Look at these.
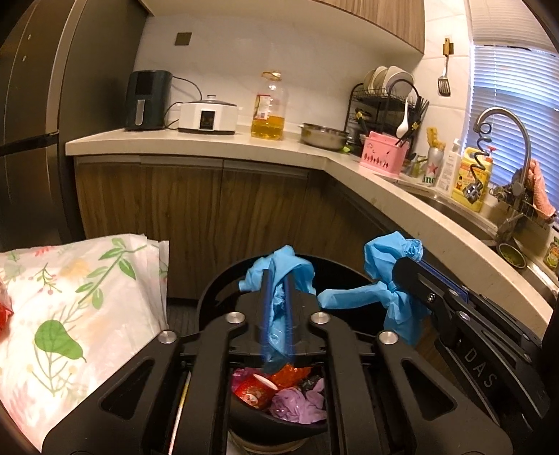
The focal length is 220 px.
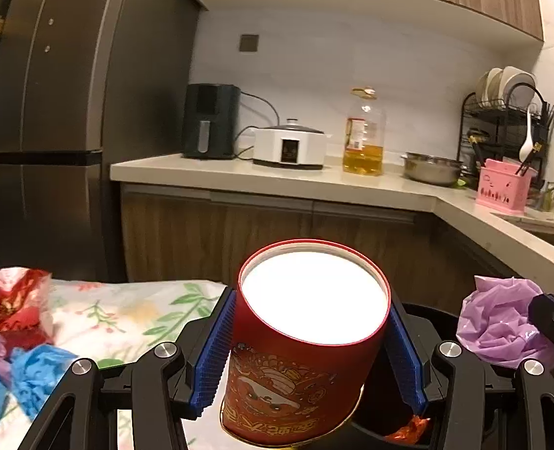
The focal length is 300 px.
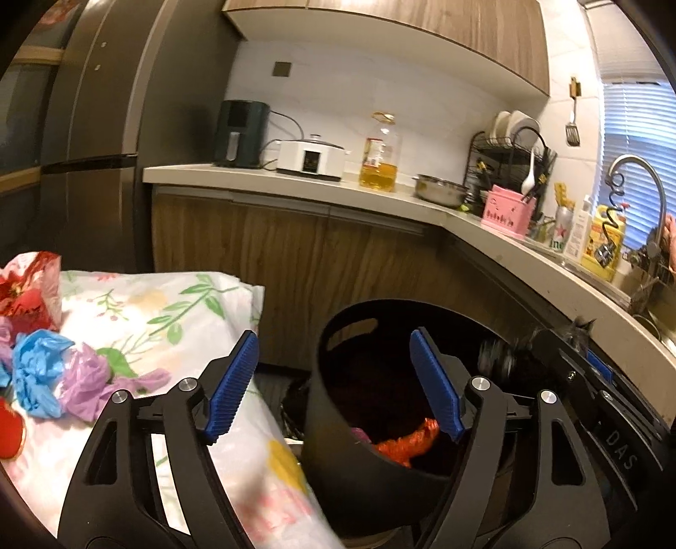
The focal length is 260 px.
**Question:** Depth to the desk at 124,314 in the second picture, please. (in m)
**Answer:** 0.409

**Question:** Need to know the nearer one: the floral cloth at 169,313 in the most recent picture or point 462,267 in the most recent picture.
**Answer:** floral cloth at 169,313 in the most recent picture

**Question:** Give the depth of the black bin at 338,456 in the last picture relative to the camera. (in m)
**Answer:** 0.139

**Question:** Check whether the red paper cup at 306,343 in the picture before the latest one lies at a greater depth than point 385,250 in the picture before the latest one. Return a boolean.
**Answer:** False

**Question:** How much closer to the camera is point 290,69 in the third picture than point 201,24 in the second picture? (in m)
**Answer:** 0.207

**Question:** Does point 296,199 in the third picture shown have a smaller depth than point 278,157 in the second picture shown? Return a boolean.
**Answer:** True

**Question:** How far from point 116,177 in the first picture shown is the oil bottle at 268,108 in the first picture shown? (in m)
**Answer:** 0.710

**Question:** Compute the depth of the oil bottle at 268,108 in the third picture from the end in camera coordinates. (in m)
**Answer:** 0.903

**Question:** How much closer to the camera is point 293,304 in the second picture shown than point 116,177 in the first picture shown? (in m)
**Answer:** 0.514

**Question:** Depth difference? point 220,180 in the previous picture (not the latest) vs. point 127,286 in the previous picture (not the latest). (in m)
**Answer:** 0.312

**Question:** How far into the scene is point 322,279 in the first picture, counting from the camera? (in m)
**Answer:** 0.303

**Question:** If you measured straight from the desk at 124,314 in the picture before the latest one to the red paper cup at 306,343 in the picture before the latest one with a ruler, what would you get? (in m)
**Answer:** 0.425

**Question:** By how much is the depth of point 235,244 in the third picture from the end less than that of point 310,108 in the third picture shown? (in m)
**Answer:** 0.254

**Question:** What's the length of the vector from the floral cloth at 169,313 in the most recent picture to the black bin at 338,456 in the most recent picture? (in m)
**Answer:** 0.293

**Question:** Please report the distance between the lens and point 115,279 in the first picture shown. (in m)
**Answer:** 0.274

